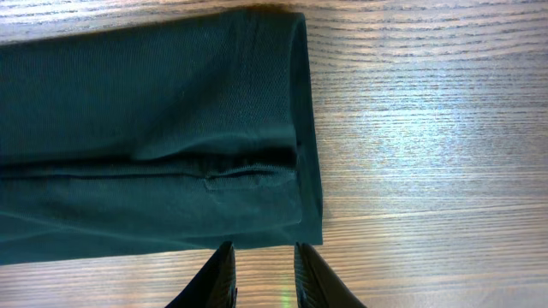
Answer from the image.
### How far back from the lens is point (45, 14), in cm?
about 12 cm

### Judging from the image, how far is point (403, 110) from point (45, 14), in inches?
about 7 in

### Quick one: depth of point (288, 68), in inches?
about 5 in

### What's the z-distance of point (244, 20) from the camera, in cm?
about 12 cm

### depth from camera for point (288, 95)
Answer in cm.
about 13 cm

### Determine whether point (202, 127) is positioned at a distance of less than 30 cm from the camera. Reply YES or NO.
YES

